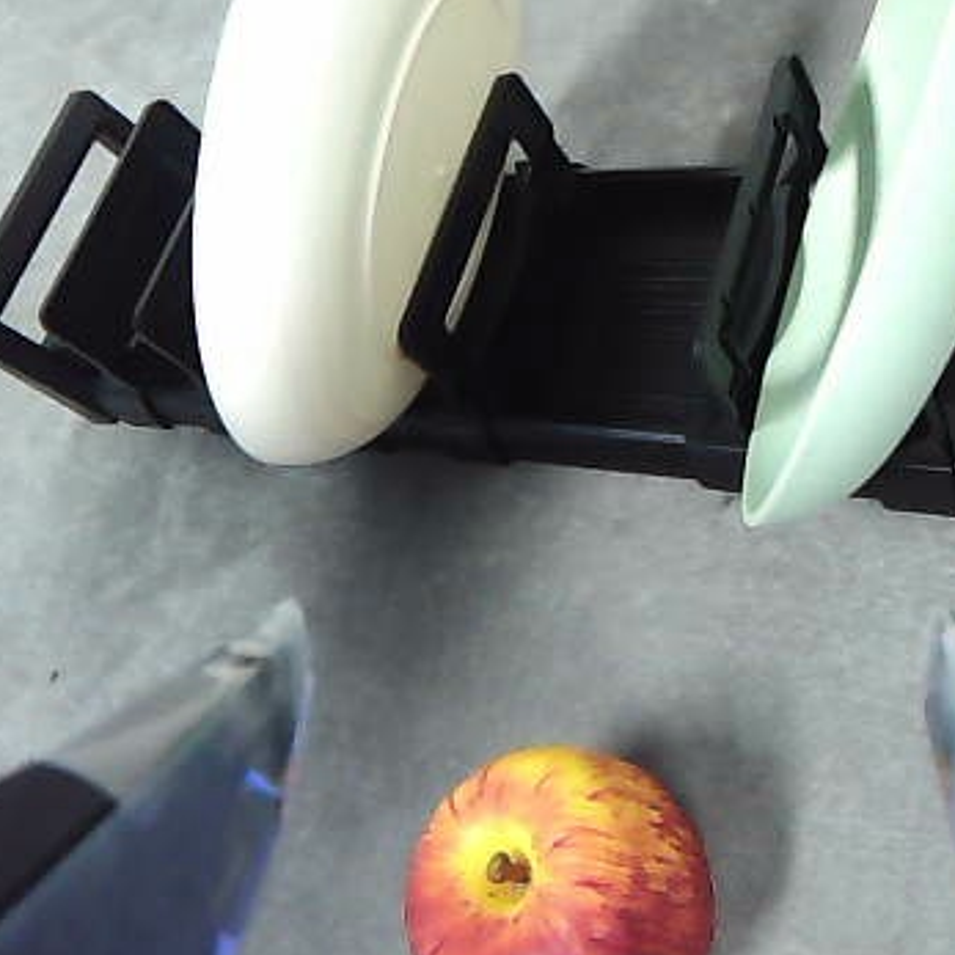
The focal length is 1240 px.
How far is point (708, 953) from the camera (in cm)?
32.9
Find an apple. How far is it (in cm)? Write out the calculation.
Pixel: (554, 884)
Opposite edges: (410, 948), (694, 823)
Size in pixels = √((694 − 410)² + (948 − 823)²) = 310 px
Real size ≈ 7.5 cm
Distance from the camera = focal length × real size / size in pixels = 1240 × 7.5 / 310 = 30.0 cm
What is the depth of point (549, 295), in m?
0.450
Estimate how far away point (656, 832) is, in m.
0.301
